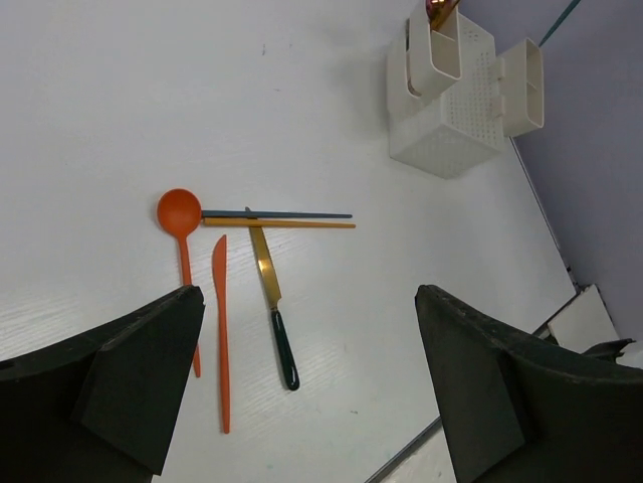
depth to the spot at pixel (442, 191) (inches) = 24
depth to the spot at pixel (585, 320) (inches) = 28
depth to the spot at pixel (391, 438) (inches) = 18
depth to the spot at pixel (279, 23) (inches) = 20
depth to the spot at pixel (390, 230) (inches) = 21
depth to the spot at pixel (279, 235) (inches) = 17
